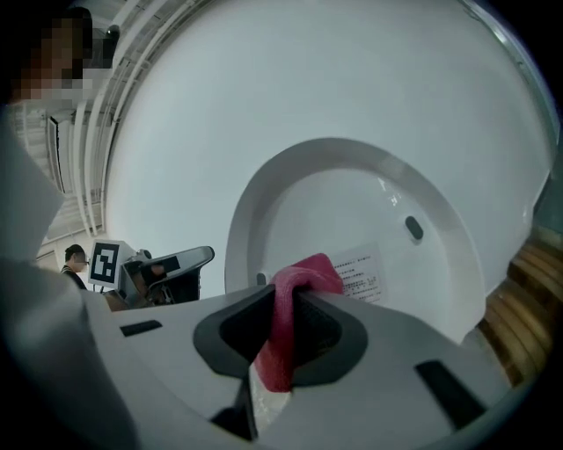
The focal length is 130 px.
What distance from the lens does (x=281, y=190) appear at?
0.701 ft

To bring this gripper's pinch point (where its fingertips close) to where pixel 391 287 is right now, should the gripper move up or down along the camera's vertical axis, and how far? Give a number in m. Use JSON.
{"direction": "down", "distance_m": 0.053}

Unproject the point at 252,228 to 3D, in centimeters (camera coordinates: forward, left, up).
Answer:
(22.8, 5.2, -1.0)

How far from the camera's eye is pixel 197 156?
0.372 m

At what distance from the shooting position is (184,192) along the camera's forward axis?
39.2 cm

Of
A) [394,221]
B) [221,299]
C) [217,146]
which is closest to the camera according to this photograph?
[221,299]

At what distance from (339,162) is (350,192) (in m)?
0.050

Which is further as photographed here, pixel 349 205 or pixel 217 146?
pixel 217 146

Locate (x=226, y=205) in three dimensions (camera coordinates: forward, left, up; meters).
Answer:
(0.343, 0.152, 0.048)

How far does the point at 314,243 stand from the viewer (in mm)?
203

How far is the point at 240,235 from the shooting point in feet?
0.719

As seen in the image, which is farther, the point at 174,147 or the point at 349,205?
the point at 174,147

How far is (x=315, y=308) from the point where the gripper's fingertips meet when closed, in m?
0.045

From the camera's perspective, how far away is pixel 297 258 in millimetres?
211

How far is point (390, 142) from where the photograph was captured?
0.233 metres

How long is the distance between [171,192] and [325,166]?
0.541 metres

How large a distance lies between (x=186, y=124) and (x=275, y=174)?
21.04 inches

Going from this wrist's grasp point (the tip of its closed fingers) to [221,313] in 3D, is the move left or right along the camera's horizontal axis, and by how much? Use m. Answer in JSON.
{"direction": "left", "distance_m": 0.025}

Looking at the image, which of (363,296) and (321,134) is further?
(321,134)

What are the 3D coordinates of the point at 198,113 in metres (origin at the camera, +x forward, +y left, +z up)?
(0.375, 0.326, 0.424)

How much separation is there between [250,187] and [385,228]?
220mm

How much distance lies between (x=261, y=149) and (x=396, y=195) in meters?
0.309

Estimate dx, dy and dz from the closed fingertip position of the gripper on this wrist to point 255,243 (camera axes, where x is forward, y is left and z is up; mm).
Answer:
(124, 41, 17)

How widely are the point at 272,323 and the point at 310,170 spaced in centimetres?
20.3

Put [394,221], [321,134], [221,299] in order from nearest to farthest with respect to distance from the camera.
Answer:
[221,299] → [394,221] → [321,134]

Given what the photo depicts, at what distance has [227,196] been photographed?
342mm

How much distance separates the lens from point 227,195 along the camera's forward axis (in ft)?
1.123
